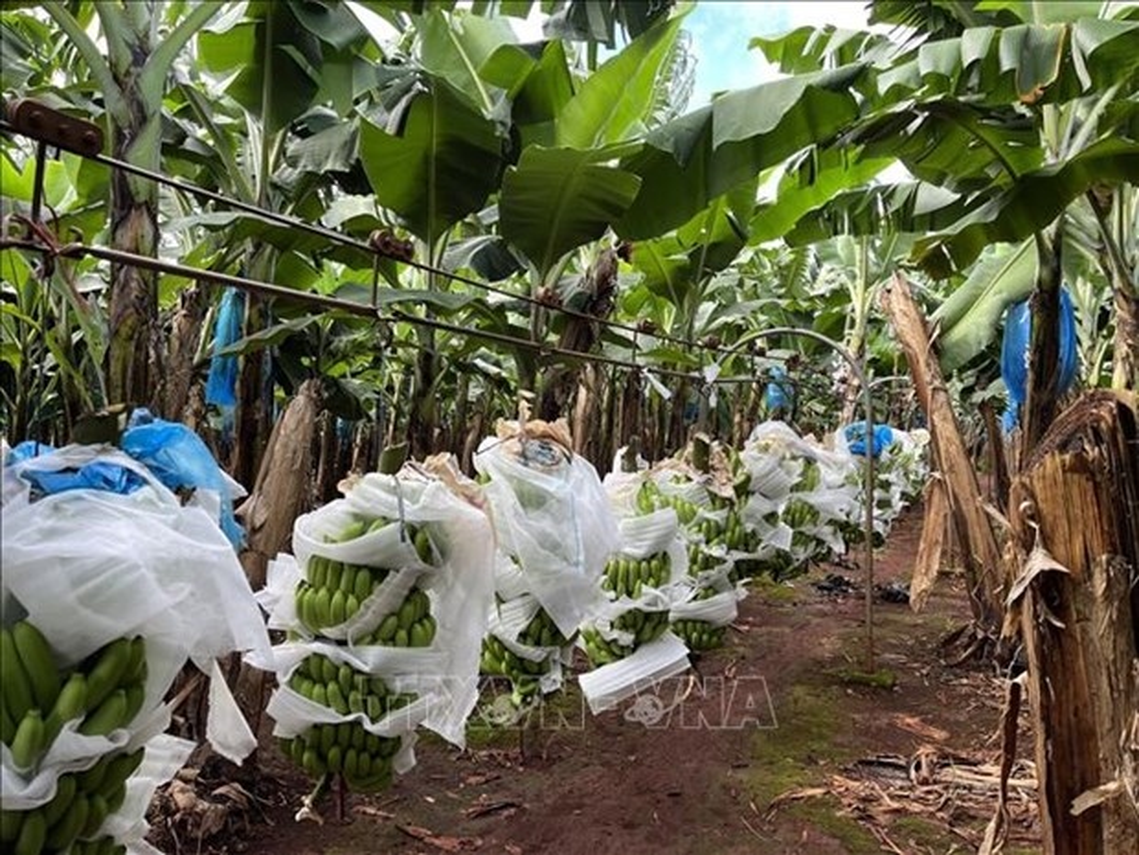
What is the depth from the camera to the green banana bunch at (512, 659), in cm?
226.8
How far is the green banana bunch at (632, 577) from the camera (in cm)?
257.2
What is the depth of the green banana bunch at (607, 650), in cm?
267.2
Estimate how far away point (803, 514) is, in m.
4.293
